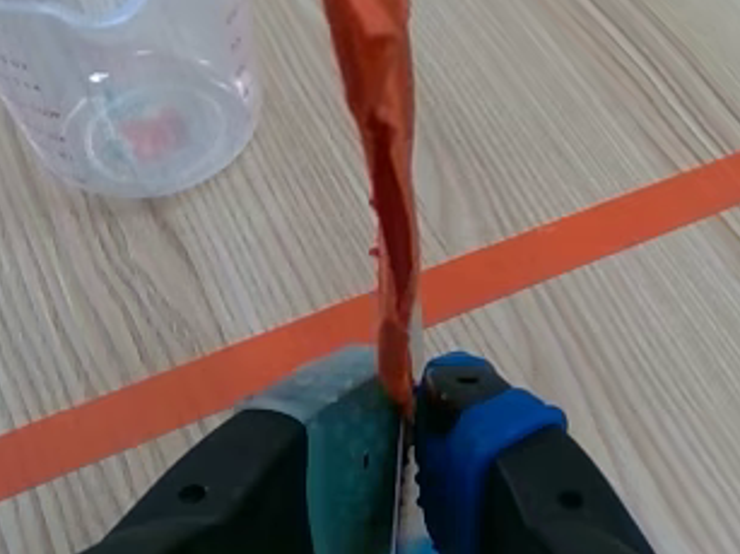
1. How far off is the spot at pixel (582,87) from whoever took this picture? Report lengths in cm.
34.5 cm.
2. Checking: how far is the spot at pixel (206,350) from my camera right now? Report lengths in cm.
29.2 cm.
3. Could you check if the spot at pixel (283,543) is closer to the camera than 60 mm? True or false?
False.
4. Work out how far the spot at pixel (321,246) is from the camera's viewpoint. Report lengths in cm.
31.1 cm.
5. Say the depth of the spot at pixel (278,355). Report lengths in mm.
288 mm.
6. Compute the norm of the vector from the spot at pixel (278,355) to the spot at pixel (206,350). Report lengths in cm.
2.2 cm.
